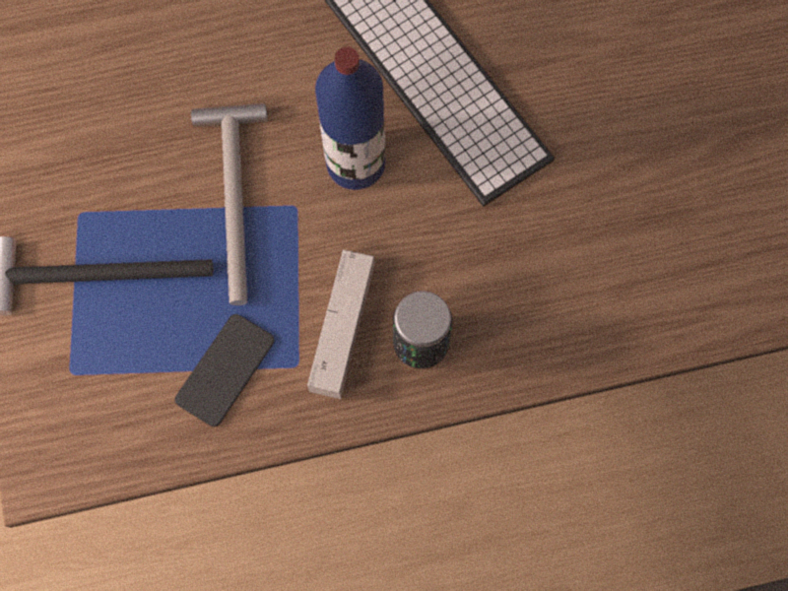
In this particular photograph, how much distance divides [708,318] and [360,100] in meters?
0.590

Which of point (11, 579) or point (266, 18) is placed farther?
point (11, 579)

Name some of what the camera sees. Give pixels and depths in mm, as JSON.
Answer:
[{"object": "phone", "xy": [225, 370], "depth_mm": 1562}, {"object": "keyboard", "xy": [446, 93], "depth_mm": 1681}]

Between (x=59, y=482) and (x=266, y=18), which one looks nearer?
(x=59, y=482)

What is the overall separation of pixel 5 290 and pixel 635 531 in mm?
1417

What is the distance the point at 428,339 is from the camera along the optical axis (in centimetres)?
145.2

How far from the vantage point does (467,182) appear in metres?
1.642

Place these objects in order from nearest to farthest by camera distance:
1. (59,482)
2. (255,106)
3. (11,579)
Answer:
(59,482), (255,106), (11,579)

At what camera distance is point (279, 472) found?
241.6 cm

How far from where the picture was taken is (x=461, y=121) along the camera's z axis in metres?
1.666

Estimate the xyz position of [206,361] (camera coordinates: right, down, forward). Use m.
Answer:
(-0.262, 0.093, 1.566)

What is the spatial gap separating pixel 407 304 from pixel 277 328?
0.731 feet

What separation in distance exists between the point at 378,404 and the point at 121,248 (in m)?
0.438

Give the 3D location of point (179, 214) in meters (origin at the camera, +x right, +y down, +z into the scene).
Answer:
(-0.313, -0.119, 1.641)

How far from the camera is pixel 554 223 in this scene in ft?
5.367

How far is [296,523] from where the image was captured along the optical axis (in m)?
2.383

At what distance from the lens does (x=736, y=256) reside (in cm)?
161.9

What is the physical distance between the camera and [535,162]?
64.82 inches
